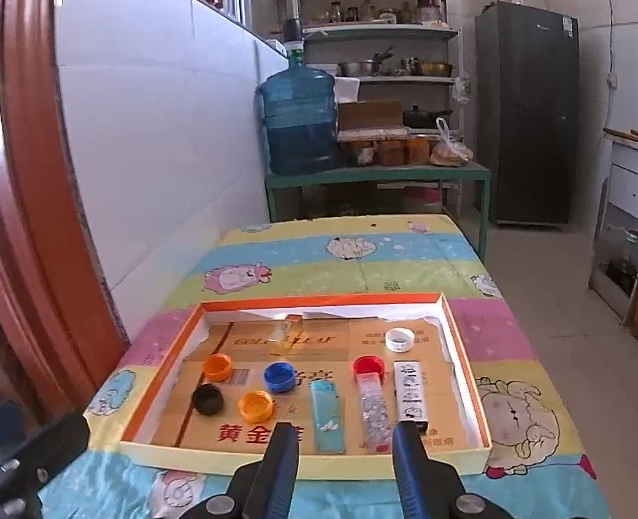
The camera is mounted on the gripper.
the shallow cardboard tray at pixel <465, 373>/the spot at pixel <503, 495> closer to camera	spot at pixel <503, 495>
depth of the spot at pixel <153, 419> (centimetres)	31.3
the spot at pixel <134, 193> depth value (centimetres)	50.9
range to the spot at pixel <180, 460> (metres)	0.254
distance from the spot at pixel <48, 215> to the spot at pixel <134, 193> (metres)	0.182
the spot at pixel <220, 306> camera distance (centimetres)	46.2
